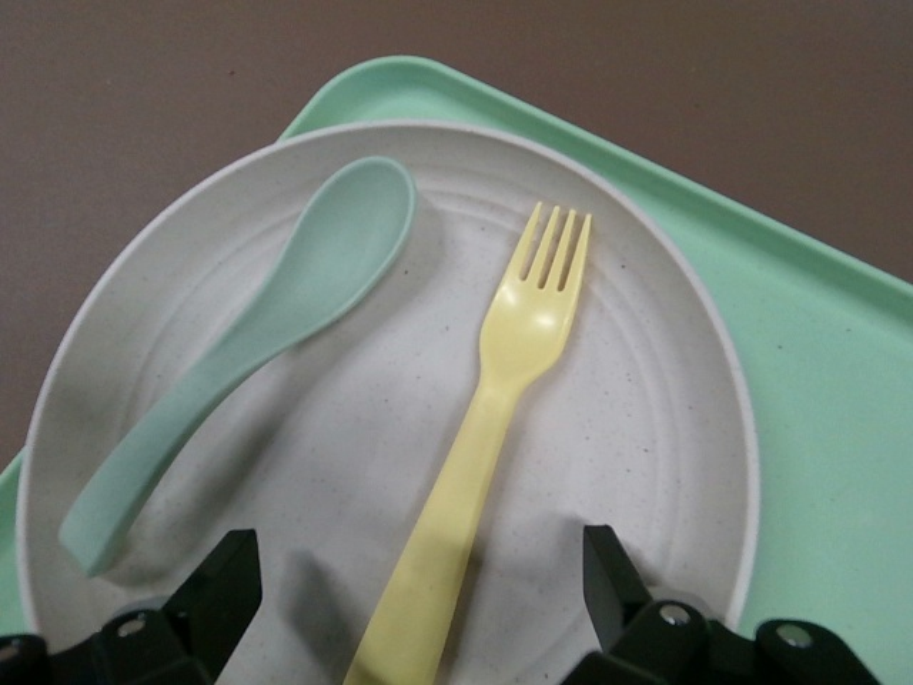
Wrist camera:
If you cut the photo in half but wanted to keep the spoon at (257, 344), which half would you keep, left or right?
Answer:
left
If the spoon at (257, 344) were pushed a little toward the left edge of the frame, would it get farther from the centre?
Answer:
yes
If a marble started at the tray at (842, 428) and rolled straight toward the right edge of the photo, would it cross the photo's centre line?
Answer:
no
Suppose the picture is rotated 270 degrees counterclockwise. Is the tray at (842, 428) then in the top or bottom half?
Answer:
bottom
